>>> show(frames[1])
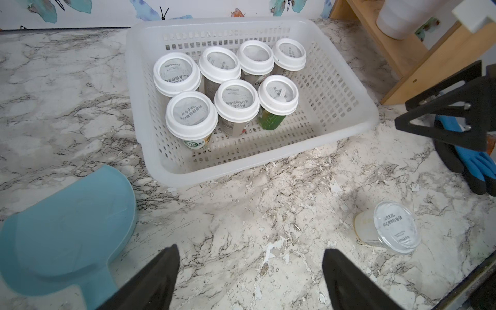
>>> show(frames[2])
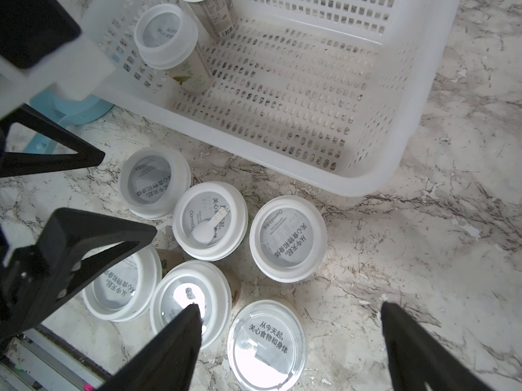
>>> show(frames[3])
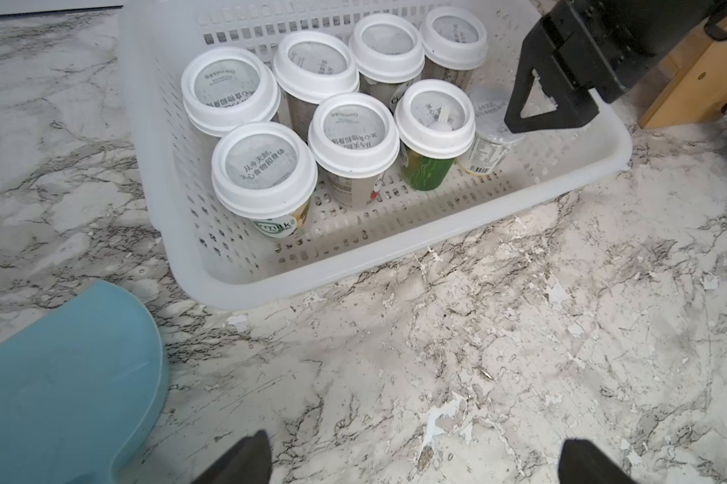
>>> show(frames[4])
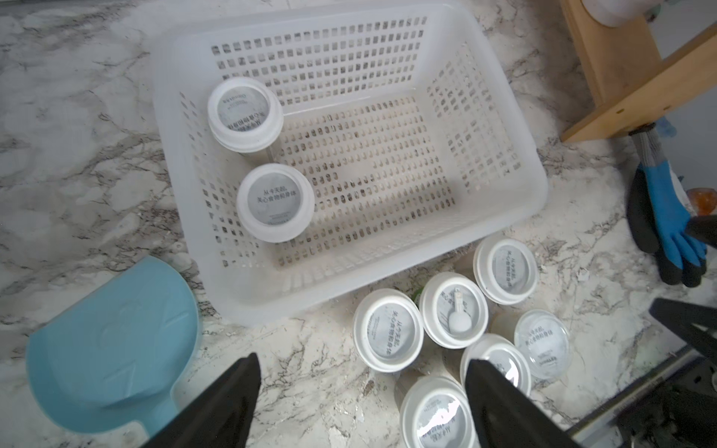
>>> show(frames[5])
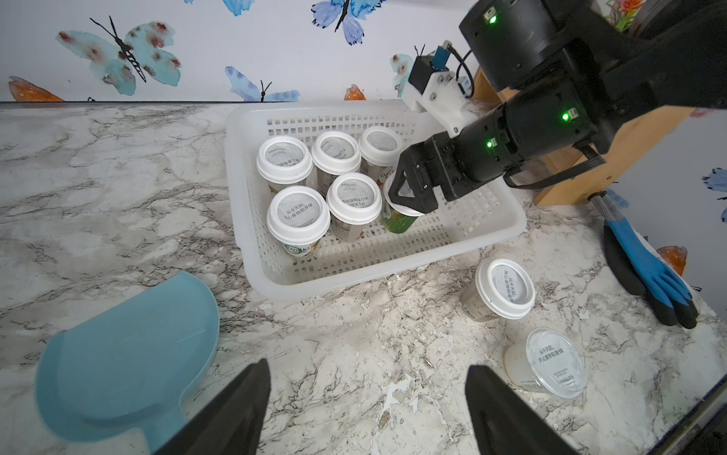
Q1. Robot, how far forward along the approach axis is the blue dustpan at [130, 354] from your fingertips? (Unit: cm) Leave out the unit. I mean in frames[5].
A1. 11.8

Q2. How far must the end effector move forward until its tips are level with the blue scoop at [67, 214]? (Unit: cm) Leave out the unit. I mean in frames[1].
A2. 11.8

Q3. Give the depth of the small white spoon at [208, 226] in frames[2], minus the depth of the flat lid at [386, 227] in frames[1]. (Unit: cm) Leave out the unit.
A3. -5.1

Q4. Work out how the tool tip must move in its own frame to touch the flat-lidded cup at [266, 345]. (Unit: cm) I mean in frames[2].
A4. left 1.9, down 10.9, forward 5.4

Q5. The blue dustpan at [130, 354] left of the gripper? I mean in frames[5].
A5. yes

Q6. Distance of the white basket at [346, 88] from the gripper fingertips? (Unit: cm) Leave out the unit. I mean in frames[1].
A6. 30.8

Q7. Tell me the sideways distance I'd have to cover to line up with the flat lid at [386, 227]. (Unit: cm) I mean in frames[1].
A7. right 20.4

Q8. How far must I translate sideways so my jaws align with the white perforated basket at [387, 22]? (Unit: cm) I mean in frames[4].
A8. right 3.0

